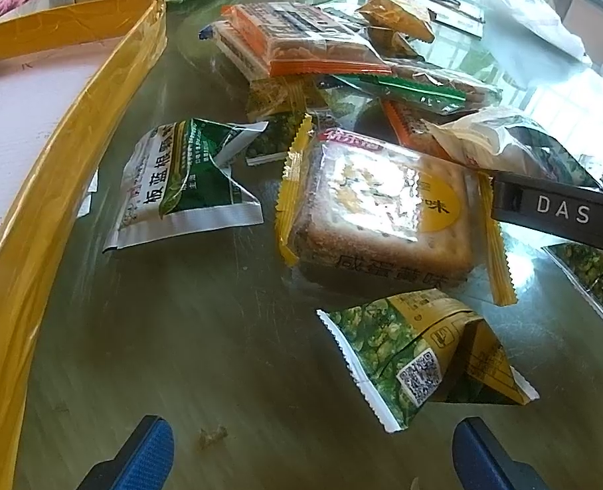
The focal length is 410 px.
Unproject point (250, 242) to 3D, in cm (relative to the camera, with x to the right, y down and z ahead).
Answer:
(-2.2, -0.1, 17.7)

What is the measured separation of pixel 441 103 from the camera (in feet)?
0.65

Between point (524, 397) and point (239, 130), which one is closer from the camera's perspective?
point (524, 397)

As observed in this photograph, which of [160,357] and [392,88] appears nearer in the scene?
[160,357]

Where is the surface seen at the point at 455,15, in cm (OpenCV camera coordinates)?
(19.8, -31.6, 46.1)

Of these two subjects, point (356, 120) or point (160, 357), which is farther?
point (356, 120)

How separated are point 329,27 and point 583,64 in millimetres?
548

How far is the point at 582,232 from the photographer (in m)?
0.12

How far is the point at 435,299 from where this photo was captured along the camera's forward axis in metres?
0.12

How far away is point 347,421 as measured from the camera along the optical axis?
134 mm

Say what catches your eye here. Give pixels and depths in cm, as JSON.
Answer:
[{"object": "square cracker pack", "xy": [383, 212], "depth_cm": 15.8}, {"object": "green packet", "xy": [185, 180], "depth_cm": 15.4}, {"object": "long yellow-rimmed tray", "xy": [51, 206], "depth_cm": 12.2}, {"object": "green-and-yellow pea packet", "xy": [423, 358], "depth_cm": 10.7}]

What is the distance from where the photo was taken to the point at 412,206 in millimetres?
162

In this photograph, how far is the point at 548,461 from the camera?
0.428ft

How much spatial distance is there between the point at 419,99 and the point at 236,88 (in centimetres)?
11.7

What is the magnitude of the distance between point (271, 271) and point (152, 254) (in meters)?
0.05

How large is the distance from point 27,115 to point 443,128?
226 millimetres

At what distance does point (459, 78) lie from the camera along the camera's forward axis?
0.711ft

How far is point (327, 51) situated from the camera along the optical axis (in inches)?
7.58
